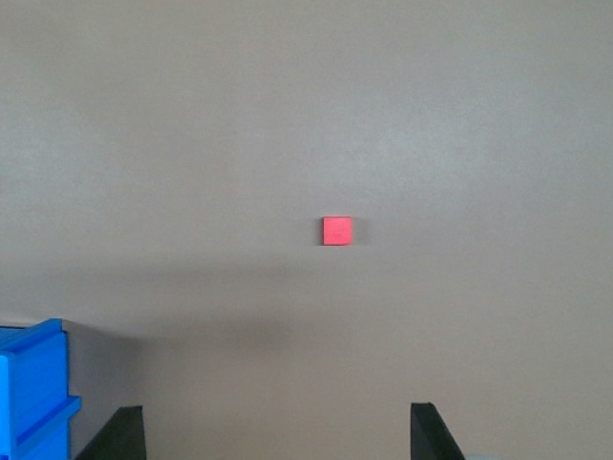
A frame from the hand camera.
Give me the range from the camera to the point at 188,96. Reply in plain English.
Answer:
The point at 188,96 is at a depth of 60.9 cm.
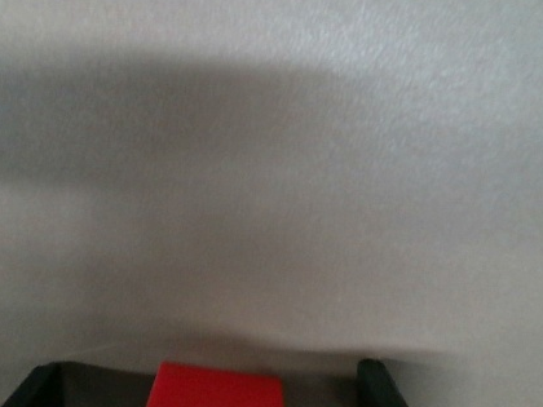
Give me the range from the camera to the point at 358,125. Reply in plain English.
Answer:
The point at 358,125 is at a depth of 12.1 cm.
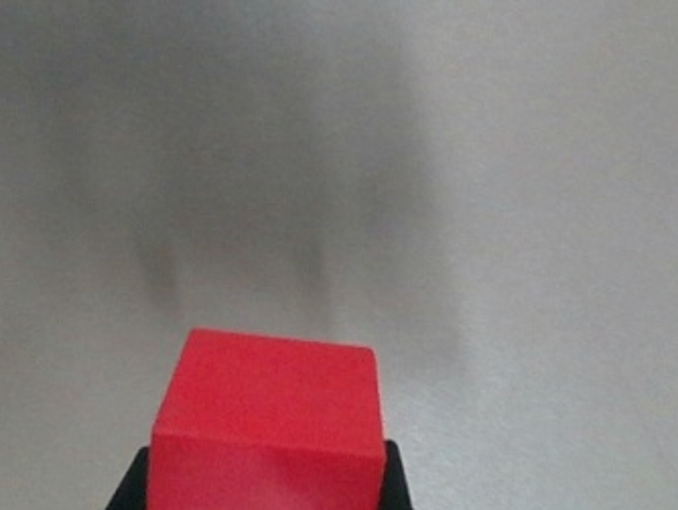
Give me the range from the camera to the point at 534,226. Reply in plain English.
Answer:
The point at 534,226 is at a depth of 23.1 cm.
